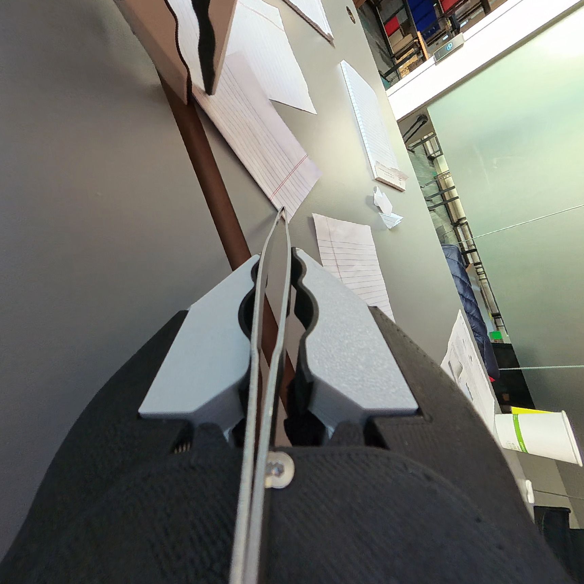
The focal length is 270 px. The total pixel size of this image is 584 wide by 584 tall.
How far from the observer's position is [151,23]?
0.13 metres

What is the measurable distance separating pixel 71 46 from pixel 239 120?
0.11m

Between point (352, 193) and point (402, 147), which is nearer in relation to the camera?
point (352, 193)

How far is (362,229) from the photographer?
338mm

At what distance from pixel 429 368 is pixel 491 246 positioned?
2159 millimetres

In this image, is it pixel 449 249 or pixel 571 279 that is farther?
pixel 571 279

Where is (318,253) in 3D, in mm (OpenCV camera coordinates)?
(25, -37, 255)

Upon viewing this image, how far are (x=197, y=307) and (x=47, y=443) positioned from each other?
0.07 metres

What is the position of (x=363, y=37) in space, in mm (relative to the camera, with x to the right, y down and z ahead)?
(156, -557, 576)

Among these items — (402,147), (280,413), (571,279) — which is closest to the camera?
(280,413)

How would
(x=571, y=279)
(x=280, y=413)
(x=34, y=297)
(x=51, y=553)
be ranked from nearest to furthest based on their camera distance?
(x=51, y=553) < (x=34, y=297) < (x=280, y=413) < (x=571, y=279)

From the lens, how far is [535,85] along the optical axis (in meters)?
1.47

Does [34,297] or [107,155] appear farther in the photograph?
[107,155]

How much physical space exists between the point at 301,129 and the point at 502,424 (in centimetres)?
67.8

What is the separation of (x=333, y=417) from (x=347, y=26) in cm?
70.3

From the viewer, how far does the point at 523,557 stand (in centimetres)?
4.6

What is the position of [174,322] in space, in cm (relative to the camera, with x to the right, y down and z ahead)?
(-3.8, 1.0, 8.9)

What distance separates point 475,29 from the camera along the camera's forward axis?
1.49 m

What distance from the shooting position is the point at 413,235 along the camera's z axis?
49.2cm

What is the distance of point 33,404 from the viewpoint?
96 mm

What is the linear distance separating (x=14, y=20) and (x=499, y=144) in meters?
2.17

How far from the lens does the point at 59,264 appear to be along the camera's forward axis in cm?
10.9

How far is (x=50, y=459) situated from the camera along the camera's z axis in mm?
96
